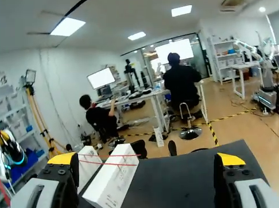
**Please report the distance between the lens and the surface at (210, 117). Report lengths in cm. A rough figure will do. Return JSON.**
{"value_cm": 195}

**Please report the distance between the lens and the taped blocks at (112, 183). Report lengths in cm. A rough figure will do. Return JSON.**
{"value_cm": 31}

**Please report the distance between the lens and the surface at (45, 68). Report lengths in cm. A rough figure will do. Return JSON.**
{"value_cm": 215}

